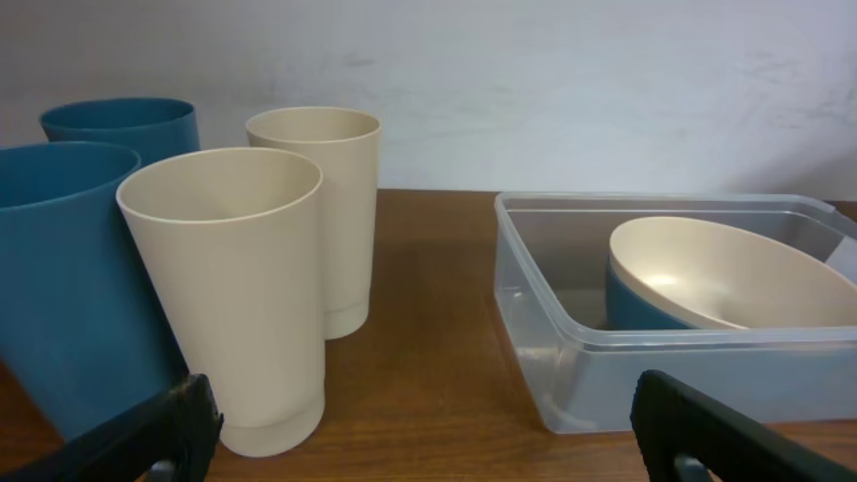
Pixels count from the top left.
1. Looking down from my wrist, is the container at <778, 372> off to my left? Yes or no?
no
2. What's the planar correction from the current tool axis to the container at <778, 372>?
right by 0.211 meters, down by 0.113 meters
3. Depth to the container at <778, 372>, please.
0.259 meters
